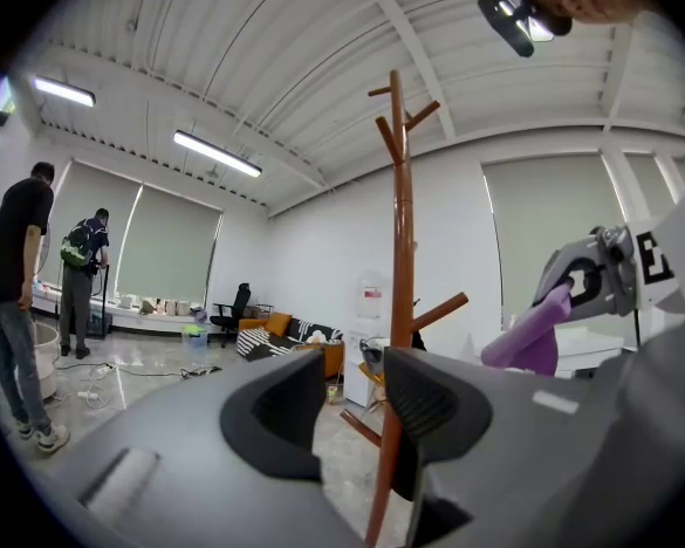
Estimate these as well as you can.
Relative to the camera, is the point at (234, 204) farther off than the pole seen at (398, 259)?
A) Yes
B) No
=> A
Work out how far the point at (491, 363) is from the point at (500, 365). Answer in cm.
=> 1.3cm
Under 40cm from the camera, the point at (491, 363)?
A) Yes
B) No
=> A
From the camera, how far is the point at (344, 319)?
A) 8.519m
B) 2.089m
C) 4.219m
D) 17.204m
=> B
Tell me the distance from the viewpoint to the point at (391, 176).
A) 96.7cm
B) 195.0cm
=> B
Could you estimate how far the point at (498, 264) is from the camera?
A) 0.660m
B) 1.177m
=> B
